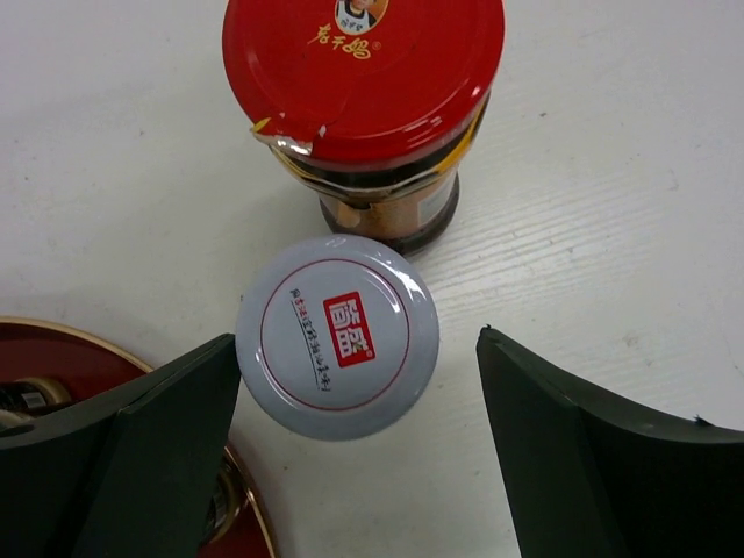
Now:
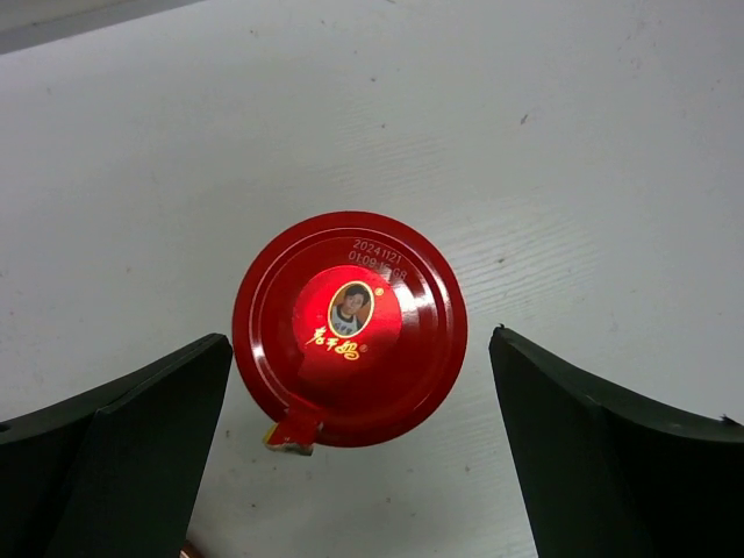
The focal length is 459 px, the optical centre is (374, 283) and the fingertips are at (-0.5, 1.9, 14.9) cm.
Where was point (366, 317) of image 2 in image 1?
[380, 14]
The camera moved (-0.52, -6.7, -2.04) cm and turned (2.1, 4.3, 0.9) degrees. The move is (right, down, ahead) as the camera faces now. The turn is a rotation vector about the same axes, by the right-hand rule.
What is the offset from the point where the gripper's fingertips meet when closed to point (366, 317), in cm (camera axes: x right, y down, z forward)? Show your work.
In image 1: (380, 14)
Lens distortion: small
Without the rotation = (380, 14) rotated by (-2.1, -4.3, -0.9) degrees = (342, 36)
Disparity in y = 36 - 317 = -281 px
Pixels from centre = 36 - 283 = -247 px
Depth = (focal length · move down - pixels from centre · move ahead) / disparity = (459 · (-6.7) - (-247) · (-2.04)) / (-281) = (-3075.3 - 503.88) / (-281) = -3579.18 / (-281) = 12.7 cm
Right of the camera = (x - centre x) · depth / focal length = (366 - 374) · 12.7 / 459 = -0.2 cm
Down from the camera = (y - centre y) · depth / focal length = (317 - 283) · 12.7 / 459 = 0.9 cm
Offset = (right, down, depth) - fingertips = (-0.2, 0.9, 12.7) - (-0.5, 1.9, 14.9) = (0.3, -1.0, -2.2) cm
Between the fingers? no
